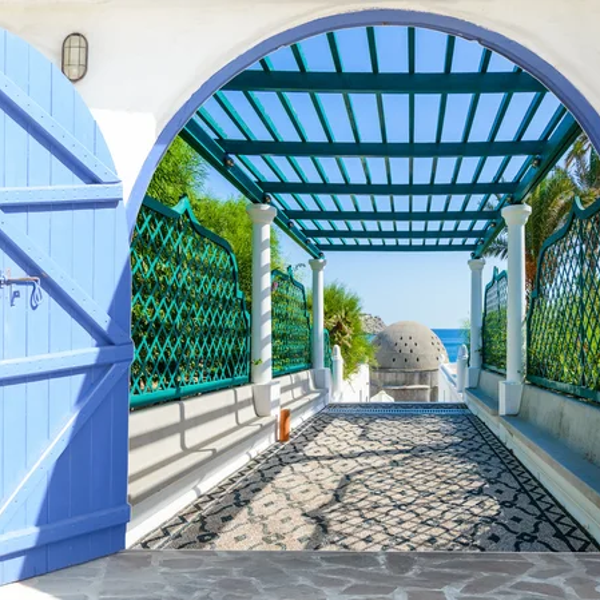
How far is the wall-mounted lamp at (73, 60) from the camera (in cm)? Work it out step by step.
Edge pixels: (75, 32), (74, 82)
Physical span ~ 31.0 cm
Span in the image = sqrt((75 - 74)**2 + (82 - 32)**2) = 50 px
Focal length ~ 600 px
Distance = focal length * physical span / span in the image = 600 * 31.0 / 50 = 372.0 cm
